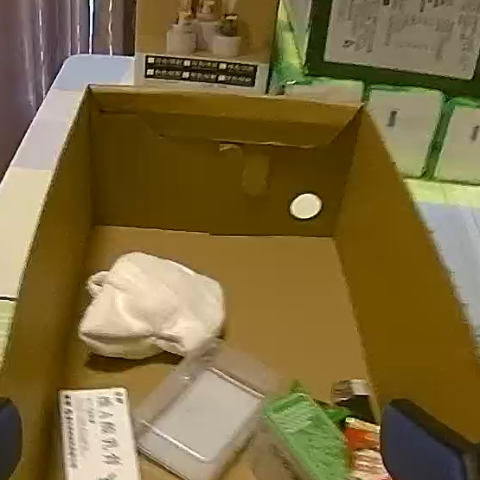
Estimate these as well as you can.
Is the white cloth @ 150,304 thinner than 5 centimetres in width?
No
The camera is staying still. Which way should the white cloth @ 150,304 move so it's centred from side to side in the photo?
right
Relative to the cardboard box @ 347,292, where is the white cloth @ 150,304 along the camera's left/right, up/down and forward/back axes? (Unit: centimeters) Positive means right and down and forward.
-14.7, +0.2, -8.3
